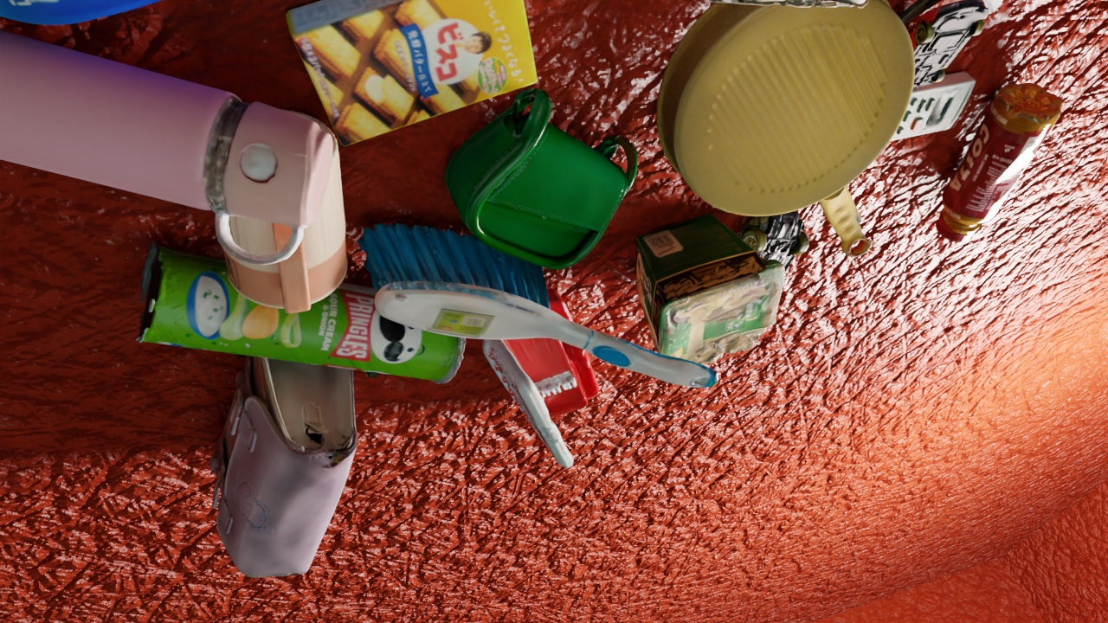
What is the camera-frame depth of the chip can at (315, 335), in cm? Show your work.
Edge pixels: (141, 296), (465, 341)
Physical size across the view ≈ 25.2 cm
Apparent size = √((465 − 141)² + (341 − 296)²) = 327 px
Focal length ≈ 790 px
Depth = focal length × physical size ÷ apparent size = 790 × 25.2 ÷ 327 = 60.9 cm
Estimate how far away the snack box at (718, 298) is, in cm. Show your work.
Edge pixels: (707, 214), (707, 364)
Physical size across the view ≈ 13.9 cm
Apparent size = 364 − 214 = 150 px
Depth = focal length × physical size ÷ apparent size = 790 × 13.9 ÷ 150 = 73.2 cm
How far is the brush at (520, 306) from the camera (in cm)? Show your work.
Edge pixels: (374, 299), (715, 372)
Physical size across the view ≈ 28.7 cm
Apparent size = √((715 − 374)² + (372 − 299)²) = 349 px
Depth = focal length × physical size ÷ apparent size = 790 × 28.7 ÷ 349 = 65.0 cm
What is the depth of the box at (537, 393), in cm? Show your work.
Edge pixels: (485, 340), (572, 464)
Physical size across the view ≈ 15.3 cm
Apparent size = √((572 − 485)² + (464 − 340)²) = 151 px
Depth = focal length × physical size ÷ apparent size = 790 × 15.3 ÷ 151 = 80.0 cm
